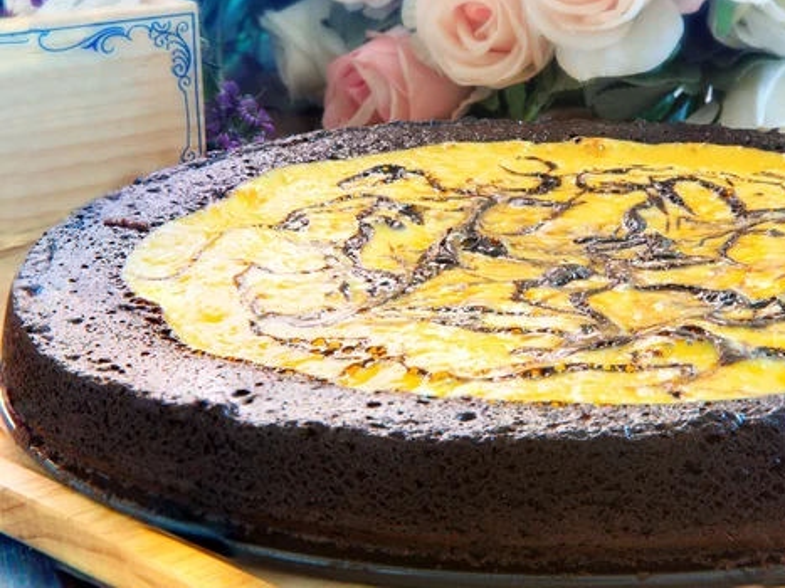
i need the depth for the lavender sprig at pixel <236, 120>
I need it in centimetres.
78.0
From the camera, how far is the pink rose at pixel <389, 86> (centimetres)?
80.0
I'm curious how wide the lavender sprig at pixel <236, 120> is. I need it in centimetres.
2.6
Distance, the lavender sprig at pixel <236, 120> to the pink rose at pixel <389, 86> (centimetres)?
6.2
